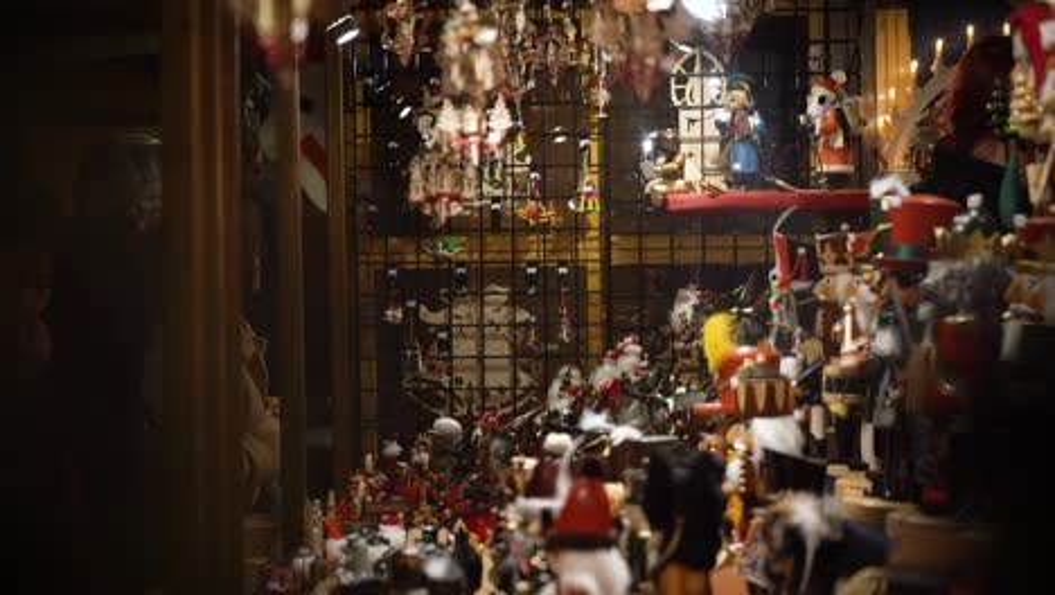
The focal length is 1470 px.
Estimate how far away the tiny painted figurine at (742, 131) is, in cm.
311.5
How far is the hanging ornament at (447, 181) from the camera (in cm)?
207.4
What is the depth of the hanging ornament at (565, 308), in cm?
375.8
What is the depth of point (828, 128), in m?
3.066
